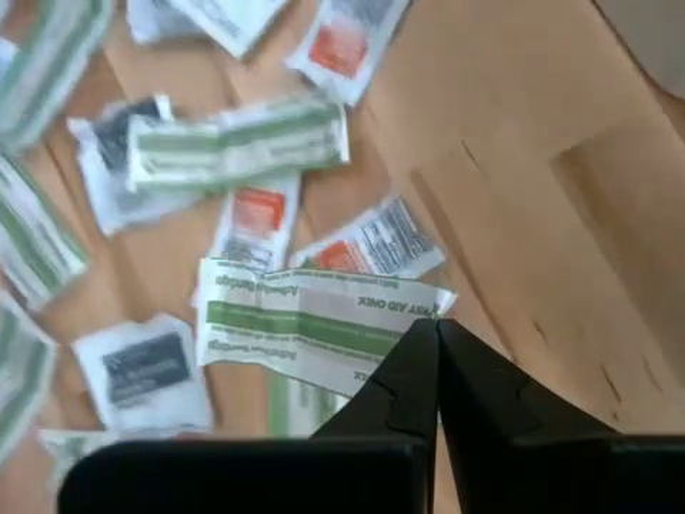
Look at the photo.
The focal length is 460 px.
please estimate depth for point (504, 299)
Measure in cm. No need to be exact. 16
How much more distant from the viewpoint is point (50, 337) than the green-white strip sachet at pixel (311, 327)? Measure in cm. No need to be exact. 3
Which is further off, point (64, 301) or point (547, 343)? point (64, 301)
Camera-to-point (684, 29) range? Measure in cm. No need to be exact. 14
What distance is point (545, 239) from the camera at? Measure in cm. No need to be exact. 16
Now find how far point (545, 239) is from the green-white strip sachet at pixel (311, 327). Measure in cm. No need to be exact. 9
